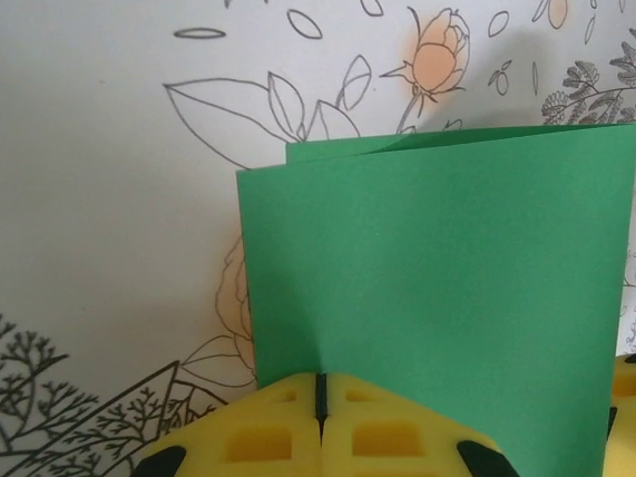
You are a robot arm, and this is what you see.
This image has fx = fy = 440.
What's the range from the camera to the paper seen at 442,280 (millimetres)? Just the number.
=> 98
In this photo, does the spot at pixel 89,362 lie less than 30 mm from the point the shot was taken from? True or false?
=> False.
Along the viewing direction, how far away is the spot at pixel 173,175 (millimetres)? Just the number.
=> 67
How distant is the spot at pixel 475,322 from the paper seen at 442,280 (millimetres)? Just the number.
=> 15
